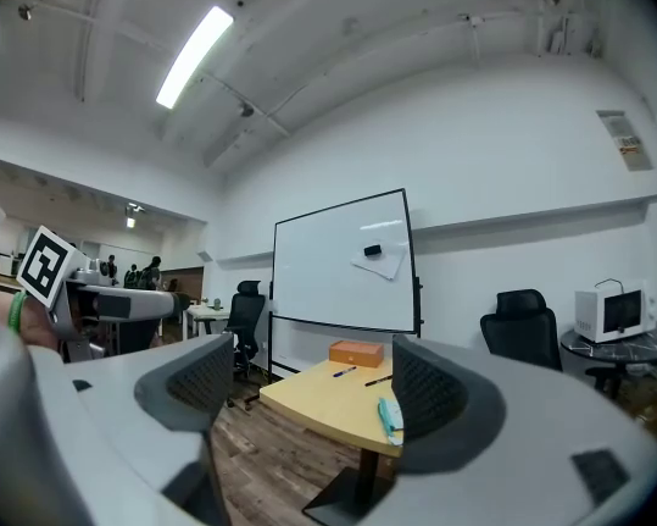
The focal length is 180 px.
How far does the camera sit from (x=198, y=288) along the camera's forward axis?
3.05 meters

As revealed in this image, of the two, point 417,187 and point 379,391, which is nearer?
point 379,391

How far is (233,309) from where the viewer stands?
1850 millimetres

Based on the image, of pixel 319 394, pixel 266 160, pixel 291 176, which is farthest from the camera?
pixel 266 160

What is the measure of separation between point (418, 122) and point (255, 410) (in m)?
2.72

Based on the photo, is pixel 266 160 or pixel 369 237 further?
pixel 266 160

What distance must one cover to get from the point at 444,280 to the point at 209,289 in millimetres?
3021

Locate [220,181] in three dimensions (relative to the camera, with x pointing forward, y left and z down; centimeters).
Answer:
(271.9, 191.1, -143.5)

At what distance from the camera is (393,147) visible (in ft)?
4.27

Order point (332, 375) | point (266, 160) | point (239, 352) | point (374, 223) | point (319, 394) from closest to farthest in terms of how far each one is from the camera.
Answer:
point (319, 394), point (332, 375), point (374, 223), point (239, 352), point (266, 160)

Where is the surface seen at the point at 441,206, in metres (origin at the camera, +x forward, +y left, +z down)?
(1.092, -0.756, -0.356)

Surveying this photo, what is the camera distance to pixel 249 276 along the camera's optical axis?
2.20m

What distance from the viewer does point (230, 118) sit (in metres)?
1.84

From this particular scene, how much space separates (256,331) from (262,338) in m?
0.12

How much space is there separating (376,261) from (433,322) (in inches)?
23.57

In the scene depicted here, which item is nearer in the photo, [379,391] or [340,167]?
[379,391]

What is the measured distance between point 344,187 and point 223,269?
2.17 m

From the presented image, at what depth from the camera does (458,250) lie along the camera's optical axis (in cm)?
114.1

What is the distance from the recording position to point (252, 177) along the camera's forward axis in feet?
7.62

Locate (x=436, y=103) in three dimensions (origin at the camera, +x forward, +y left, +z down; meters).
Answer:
(1.110, -0.951, -1.303)

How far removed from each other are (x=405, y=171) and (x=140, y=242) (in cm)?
643.5

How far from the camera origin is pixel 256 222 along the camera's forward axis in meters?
2.10

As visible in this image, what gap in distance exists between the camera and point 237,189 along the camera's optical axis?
2.51m
